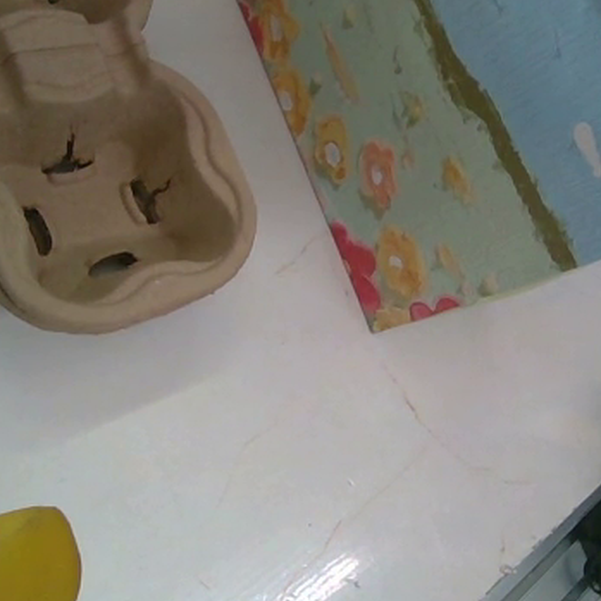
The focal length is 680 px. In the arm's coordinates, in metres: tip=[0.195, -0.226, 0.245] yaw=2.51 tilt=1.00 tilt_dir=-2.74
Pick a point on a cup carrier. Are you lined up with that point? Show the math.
Cup carrier: at (74, 169)
Where the gripper would land if lowered vertically: (46, 541)
Gap right in the picture ≈ -0.017 m (measured in the arm's xy plane; from this camera angle, the point appears right of the landing spot)
Gap up in the picture ≈ 0.151 m
Picture right, in the arm's axes = (cos(yaw), sin(yaw)) = (cos(2.51), sin(2.51)) = (-0.807, 0.590)
Picture up, in the arm's axes = (-sin(yaw), cos(yaw)) = (-0.590, -0.807)
Move = gap right · picture right + gap up · picture up = -0.017 · (-0.807, 0.590) + 0.151 · (-0.590, -0.807) = (-0.075, -0.132) m
Goal = tip + move = (0.195, -0.226) + (-0.075, -0.132) = (0.120, -0.358) m
Distance to move = √((-0.075)² + (-0.132)²) = 0.152 m
Lined up (within 0.02 m)? 0.152 ≥ 0.02, so no
